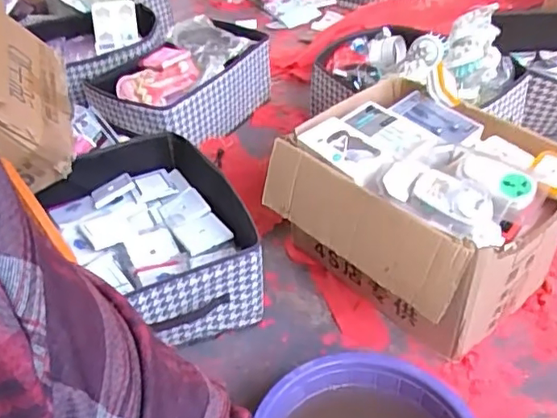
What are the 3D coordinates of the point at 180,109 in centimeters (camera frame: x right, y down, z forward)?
(-22.7, -23.0, 131.4)

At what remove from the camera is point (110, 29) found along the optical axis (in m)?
1.709

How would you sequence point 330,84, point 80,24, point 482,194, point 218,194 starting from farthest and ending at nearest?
point 80,24
point 330,84
point 218,194
point 482,194

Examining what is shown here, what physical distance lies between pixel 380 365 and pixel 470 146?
377mm

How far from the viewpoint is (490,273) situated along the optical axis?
81.3 centimetres

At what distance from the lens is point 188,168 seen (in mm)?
1172

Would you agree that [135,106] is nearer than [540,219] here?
No

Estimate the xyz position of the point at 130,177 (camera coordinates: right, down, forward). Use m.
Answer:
(-0.314, -0.068, 1.200)

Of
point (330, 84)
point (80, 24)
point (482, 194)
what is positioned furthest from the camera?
point (80, 24)

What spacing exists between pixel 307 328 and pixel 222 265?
21.9cm

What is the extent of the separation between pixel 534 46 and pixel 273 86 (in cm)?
72.6

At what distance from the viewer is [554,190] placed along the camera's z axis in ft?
2.745

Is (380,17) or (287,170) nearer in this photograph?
(287,170)

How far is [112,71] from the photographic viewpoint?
1597 millimetres

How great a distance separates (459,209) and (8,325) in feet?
2.259

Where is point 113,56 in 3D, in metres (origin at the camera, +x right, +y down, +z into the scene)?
(-0.470, -0.433, 1.610)

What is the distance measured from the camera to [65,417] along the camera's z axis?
20.9 cm

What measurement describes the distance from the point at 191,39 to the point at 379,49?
0.543 meters

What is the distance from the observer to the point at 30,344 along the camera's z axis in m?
0.180

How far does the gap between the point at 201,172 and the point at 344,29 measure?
848mm

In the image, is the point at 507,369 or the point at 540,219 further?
the point at 507,369

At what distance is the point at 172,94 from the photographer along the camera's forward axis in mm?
1425

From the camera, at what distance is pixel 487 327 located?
0.942 m
